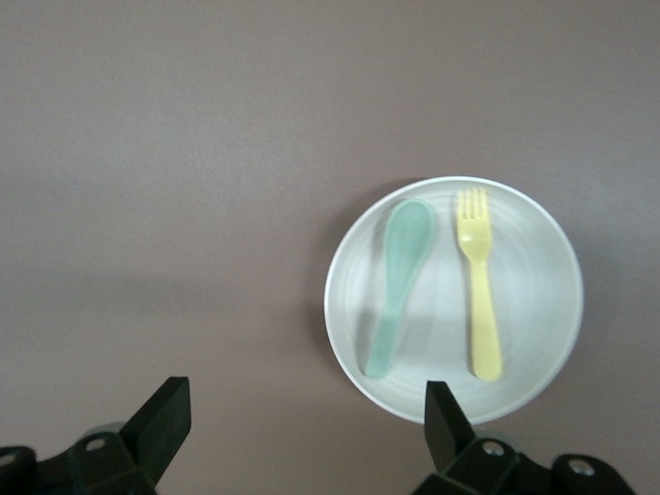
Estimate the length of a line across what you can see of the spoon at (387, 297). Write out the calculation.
True size ≈ 13.2 cm
Edges: (369, 352), (420, 200)
Size in pixels = √((420 − 369)² + (352 − 200)²) = 160 px
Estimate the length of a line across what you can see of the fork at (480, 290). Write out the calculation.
True size ≈ 16.1 cm
Edges: (470, 188), (489, 380)
Size in pixels = √((489 − 470)² + (380 − 188)²) = 193 px
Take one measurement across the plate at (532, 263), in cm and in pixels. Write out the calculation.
True size ≈ 20.3 cm
Edges: (325, 297), (582, 302)
Size in pixels = √((582 − 325)² + (302 − 297)²) = 257 px
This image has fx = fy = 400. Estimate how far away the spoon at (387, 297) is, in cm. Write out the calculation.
Depth = focal length × true size ÷ size in pixels = 400 × 13.2 ÷ 160 = 33.0 cm
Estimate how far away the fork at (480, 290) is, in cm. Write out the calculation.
Depth = focal length × true size ÷ size in pixels = 400 × 16.1 ÷ 193 = 33.4 cm
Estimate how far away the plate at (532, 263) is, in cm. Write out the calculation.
Depth = focal length × true size ÷ size in pixels = 400 × 20.3 ÷ 257 = 31.6 cm
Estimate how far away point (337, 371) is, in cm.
34.7
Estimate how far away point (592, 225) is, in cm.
32.8
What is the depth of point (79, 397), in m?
0.349
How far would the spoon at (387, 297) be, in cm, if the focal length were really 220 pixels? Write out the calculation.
Depth = focal length × true size ÷ size in pixels = 220 × 13.2 ÷ 160 = 18.1 cm
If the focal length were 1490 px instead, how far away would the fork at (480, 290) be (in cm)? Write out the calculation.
Depth = focal length × true size ÷ size in pixels = 1490 × 16.1 ÷ 193 = 124.3 cm
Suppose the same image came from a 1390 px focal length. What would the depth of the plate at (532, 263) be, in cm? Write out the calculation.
Depth = focal length × true size ÷ size in pixels = 1390 × 20.3 ÷ 257 = 109.8 cm
